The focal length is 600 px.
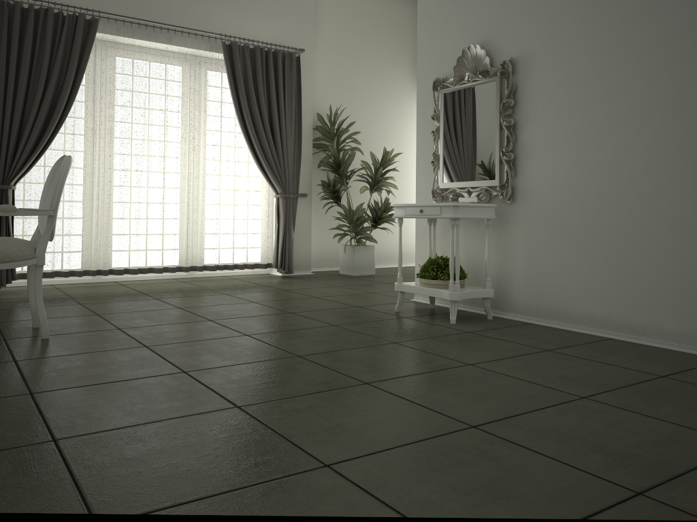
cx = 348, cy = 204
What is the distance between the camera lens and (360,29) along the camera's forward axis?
812cm

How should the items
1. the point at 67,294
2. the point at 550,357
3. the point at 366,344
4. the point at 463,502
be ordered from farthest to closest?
1. the point at 67,294
2. the point at 366,344
3. the point at 550,357
4. the point at 463,502

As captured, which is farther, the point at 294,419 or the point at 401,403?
the point at 401,403

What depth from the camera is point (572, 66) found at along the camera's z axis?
12.7 feet

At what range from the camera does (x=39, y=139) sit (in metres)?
5.51

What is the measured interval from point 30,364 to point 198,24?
461 centimetres

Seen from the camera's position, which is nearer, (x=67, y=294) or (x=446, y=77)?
(x=446, y=77)

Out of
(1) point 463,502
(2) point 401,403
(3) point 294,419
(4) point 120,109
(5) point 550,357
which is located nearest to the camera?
(1) point 463,502

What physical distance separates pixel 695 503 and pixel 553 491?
0.34 metres

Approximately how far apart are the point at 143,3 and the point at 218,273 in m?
3.02

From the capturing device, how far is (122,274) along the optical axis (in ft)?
19.6

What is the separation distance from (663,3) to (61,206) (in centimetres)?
523

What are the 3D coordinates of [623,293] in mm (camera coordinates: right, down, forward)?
(1621, 529, 3539)

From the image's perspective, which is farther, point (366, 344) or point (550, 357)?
point (366, 344)

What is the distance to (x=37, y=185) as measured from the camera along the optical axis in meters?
5.62

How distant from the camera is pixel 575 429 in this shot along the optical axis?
2021 mm

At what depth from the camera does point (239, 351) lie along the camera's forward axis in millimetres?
3112

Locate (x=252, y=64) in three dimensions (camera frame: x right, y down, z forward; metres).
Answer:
(-1.07, -1.57, 6.72)

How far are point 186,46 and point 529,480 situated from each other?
5774 mm

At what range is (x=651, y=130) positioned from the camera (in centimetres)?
342

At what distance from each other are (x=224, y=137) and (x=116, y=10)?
5.45ft

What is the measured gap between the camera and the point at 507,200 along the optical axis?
13.9ft

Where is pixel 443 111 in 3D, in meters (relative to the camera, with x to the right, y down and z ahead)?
(0.75, -0.74, 4.75)
